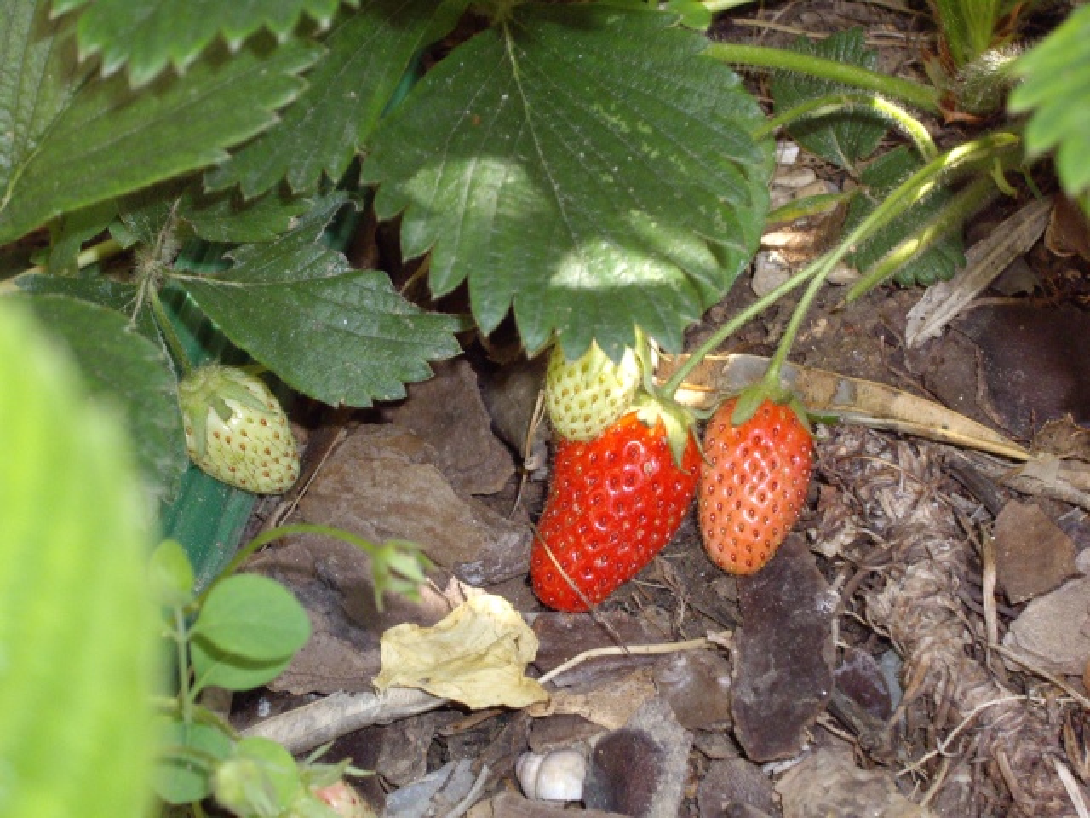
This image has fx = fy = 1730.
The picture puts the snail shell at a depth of 29 centimetres.
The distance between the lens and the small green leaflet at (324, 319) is 29 centimetres.
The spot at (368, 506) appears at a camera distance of 31 centimetres.
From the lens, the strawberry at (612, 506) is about 30 centimetres away.
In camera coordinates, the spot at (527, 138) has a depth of 28 centimetres.
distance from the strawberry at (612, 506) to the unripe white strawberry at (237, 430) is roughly 7 centimetres
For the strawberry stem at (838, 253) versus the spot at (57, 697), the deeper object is the strawberry stem at (838, 253).
